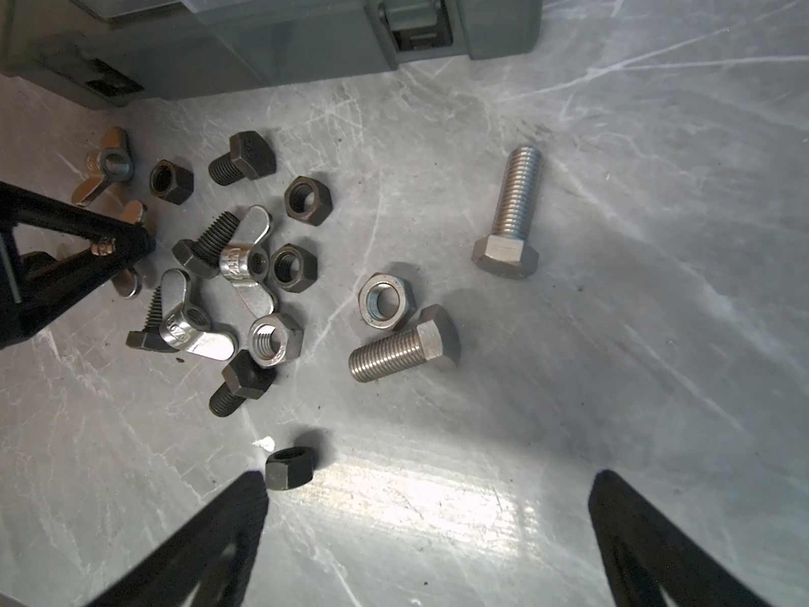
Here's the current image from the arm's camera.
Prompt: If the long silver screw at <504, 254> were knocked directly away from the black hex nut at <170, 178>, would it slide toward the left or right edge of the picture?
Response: right

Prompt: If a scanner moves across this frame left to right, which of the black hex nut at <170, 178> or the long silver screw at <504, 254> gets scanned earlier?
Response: the black hex nut

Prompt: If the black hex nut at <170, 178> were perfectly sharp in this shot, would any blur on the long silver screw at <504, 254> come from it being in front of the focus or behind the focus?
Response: in front of the focus

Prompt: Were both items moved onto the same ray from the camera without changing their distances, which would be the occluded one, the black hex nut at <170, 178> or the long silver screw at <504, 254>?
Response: the black hex nut

